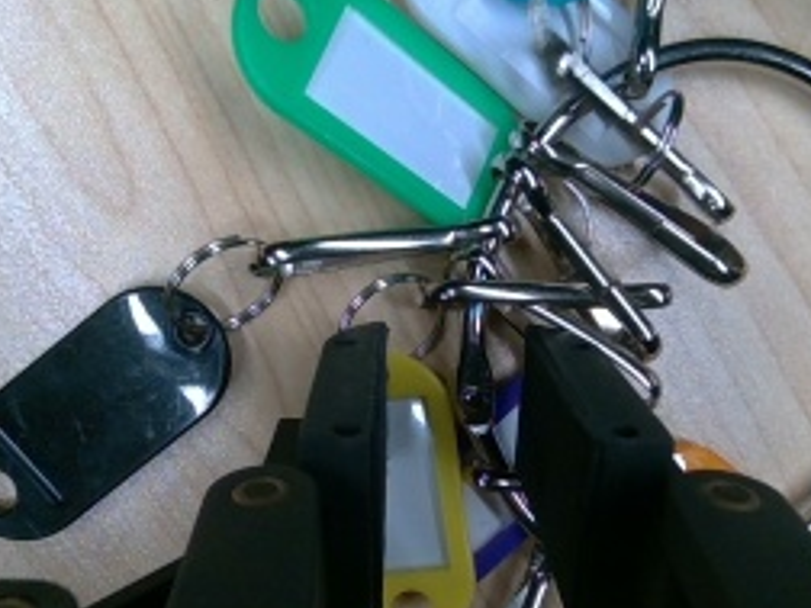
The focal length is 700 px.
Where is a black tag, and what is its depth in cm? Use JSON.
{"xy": [91, 410], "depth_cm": 10.5}
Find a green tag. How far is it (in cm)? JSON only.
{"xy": [378, 98], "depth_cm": 10.0}
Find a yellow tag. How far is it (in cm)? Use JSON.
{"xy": [419, 506], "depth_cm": 9.5}
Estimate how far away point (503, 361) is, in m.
0.101
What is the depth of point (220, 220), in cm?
10.5
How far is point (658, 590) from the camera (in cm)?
7.1
